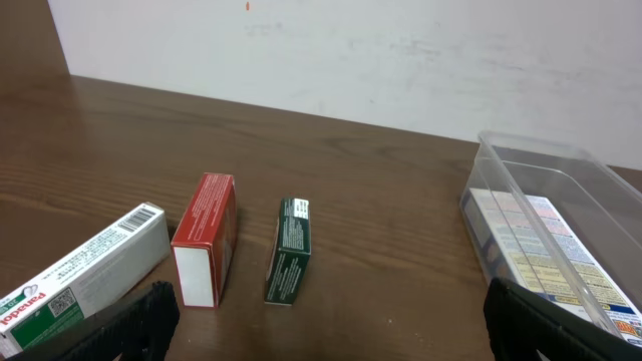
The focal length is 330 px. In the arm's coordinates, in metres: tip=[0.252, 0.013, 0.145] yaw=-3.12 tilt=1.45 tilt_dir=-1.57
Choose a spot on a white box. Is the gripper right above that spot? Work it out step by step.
White box: pixel (87, 280)
Going straight down, the gripper lands: below the picture
Error right in the picture ≈ -0.143 m
Error up in the picture ≈ 0.085 m
Picture right, in the arm's axes = (cos(yaw), sin(yaw)) = (cos(-3.12), sin(-3.12)) = (-1.000, -0.022)
Picture up, in the arm's axes = (-sin(yaw), cos(yaw)) = (0.022, -1.000)
Move = error right · picture right + error up · picture up = -0.143 · (-1.000, -0.022) + 0.085 · (0.022, -1.000) = (0.145, -0.082) m
New position = tip + move = (0.252, 0.013) + (0.145, -0.082) = (0.397, -0.069) m
Length of the move = √(0.145² + (-0.082)²) = 0.167 m
Lined up (within 0.02 m)? 0.167 ≥ 0.02, so no
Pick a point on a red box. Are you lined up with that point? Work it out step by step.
Red box: pixel (204, 242)
Going straight down, the gripper lands: below the picture
Error right in the picture ≈ -0.069 m
Error up in the picture ≈ 0.102 m
Picture right, in the arm's axes = (cos(yaw), sin(yaw)) = (cos(-3.12), sin(-3.12)) = (-1.000, -0.022)
Picture up, in the arm's axes = (-sin(yaw), cos(yaw)) = (0.022, -1.000)
Move = error right · picture right + error up · picture up = -0.069 · (-1.000, -0.022) + 0.102 · (0.022, -1.000) = (0.071, -0.100) m
New position = tip + move = (0.252, 0.013) + (0.071, -0.100) = (0.323, -0.087) m
Length of the move = √(0.071² + (-0.100)²) = 0.123 m
Lined up (within 0.02 m)? 0.123 ≥ 0.02, so no
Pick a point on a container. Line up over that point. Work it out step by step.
Container: pixel (552, 209)
Going straight down, the gripper lands: below the picture
Error right in the picture ≈ 0.292 m
Error up in the picture ≈ 0.242 m
Picture right, in the arm's axes = (cos(yaw), sin(yaw)) = (cos(-3.12), sin(-3.12)) = (-1.000, -0.022)
Picture up, in the arm's axes = (-sin(yaw), cos(yaw)) = (0.022, -1.000)
Move = error right · picture right + error up · picture up = 0.292 · (-1.000, -0.022) + 0.242 · (0.022, -1.000) = (-0.287, -0.248) m
New position = tip + move = (0.252, 0.013) + (-0.287, -0.248) = (-0.035, -0.235) m
Length of the move = √((-0.287)² + (-0.248)²) = 0.379 m
Lined up before the move (within 0.02 m)? 0.379 ≥ 0.02, so no
